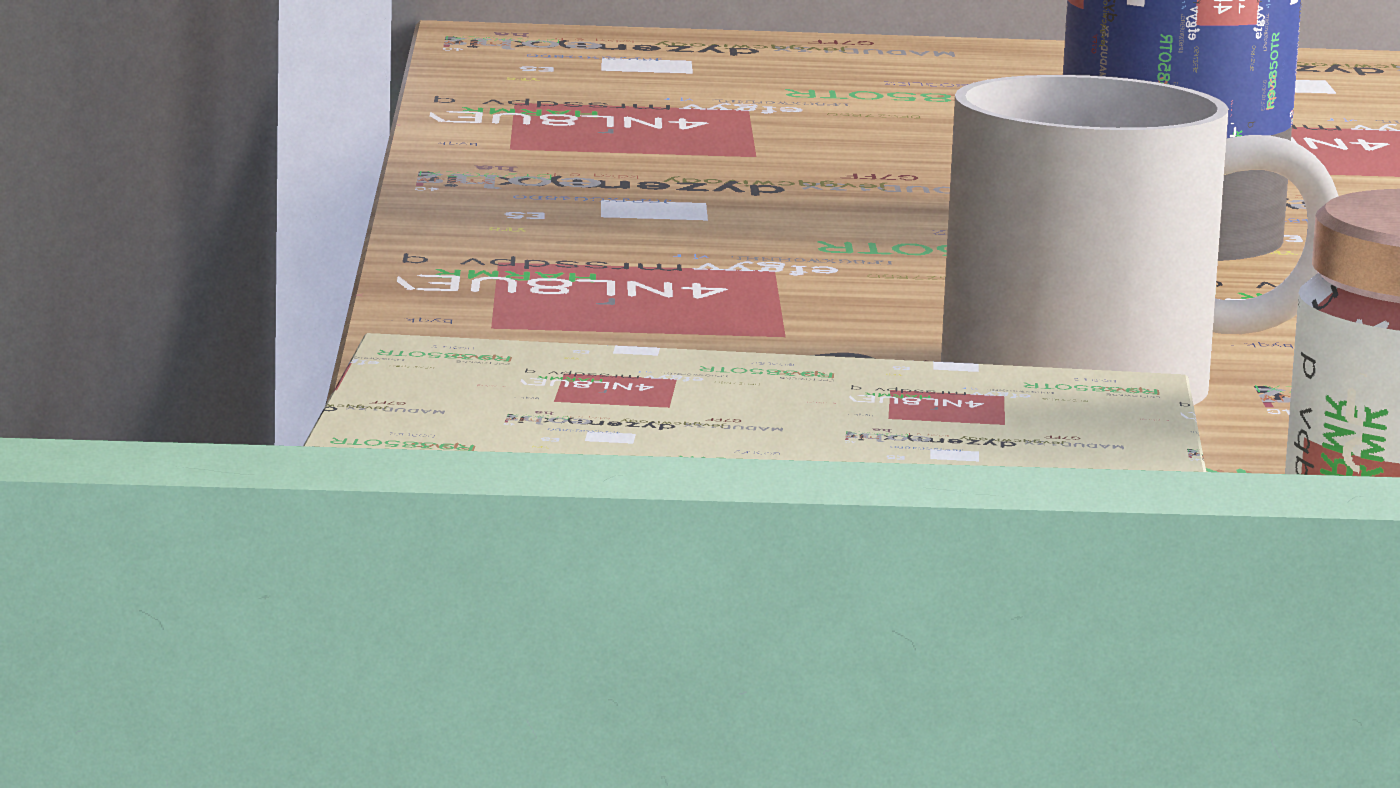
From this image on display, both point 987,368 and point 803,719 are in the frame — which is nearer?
point 803,719

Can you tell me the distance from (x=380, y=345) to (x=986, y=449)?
154 millimetres

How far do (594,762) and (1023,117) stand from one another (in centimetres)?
69.0

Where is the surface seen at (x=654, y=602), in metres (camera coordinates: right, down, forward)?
(-0.006, 0.027, 0.552)

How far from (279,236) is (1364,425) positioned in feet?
8.949

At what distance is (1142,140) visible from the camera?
3.799 feet

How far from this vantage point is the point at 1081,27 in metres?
1.366

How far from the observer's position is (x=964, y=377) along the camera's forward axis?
97.7cm

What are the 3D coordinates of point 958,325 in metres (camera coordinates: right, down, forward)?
(0.073, -0.019, 1.194)

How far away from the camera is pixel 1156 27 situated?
4.414 ft

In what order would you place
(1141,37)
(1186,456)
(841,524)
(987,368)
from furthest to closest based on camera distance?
(1141,37) > (987,368) > (1186,456) > (841,524)

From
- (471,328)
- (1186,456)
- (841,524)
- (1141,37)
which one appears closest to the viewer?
(841,524)

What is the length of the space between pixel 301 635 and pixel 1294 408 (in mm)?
440

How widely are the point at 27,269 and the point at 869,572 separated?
1.495 ft

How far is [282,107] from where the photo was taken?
140.72 inches

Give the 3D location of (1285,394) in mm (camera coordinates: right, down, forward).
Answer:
(168, 0, 1209)

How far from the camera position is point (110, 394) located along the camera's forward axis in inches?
45.26

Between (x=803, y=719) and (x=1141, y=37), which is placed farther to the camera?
(x=1141, y=37)

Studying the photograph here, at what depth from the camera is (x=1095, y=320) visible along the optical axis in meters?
1.170

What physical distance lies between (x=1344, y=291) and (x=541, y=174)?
0.560 meters

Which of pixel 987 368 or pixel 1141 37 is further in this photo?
pixel 1141 37

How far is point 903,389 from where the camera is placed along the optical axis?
96.5 centimetres

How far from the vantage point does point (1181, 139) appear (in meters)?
1.164
